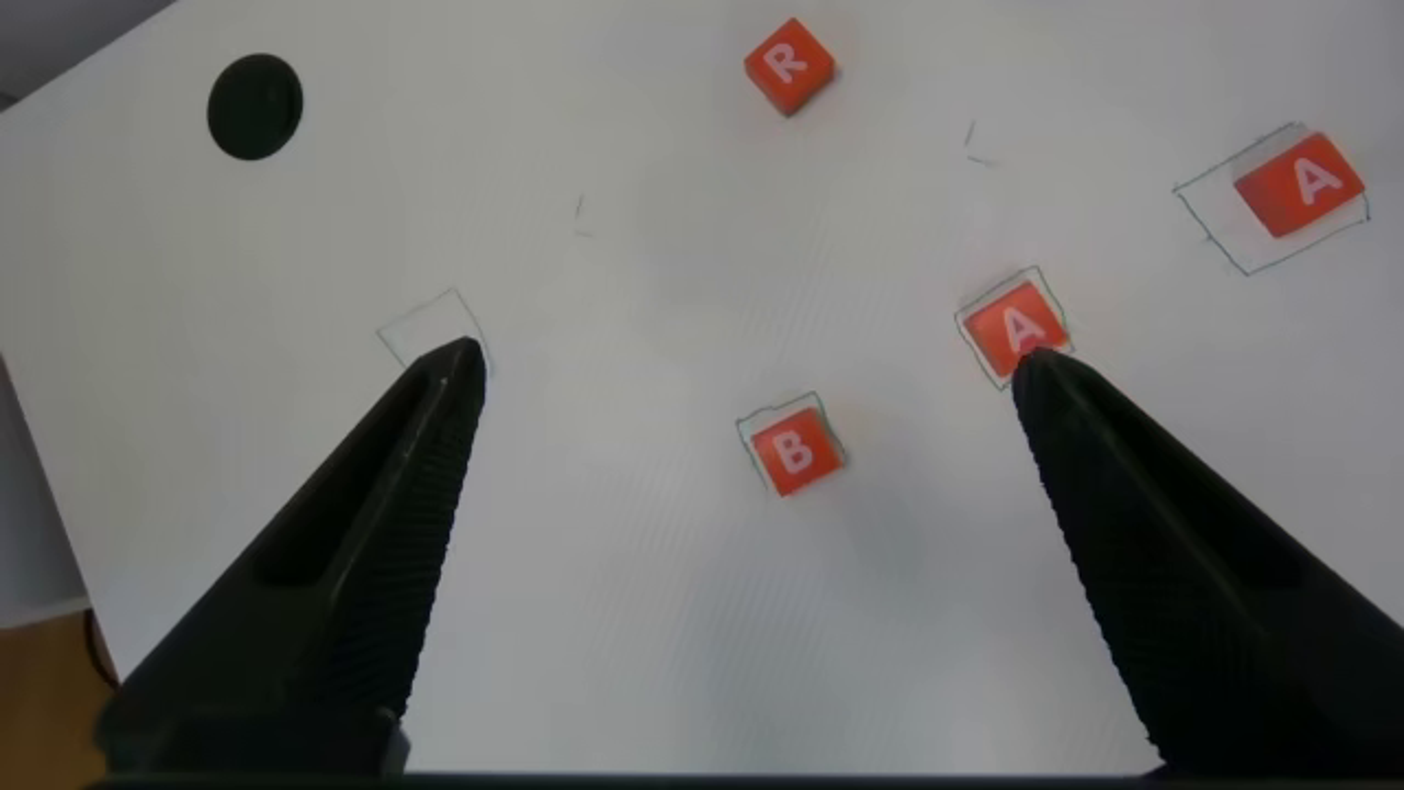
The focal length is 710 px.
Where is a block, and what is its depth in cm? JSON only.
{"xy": [793, 62], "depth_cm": 31.7}
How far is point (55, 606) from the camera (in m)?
0.394
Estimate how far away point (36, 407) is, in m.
0.396
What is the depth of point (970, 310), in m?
0.314
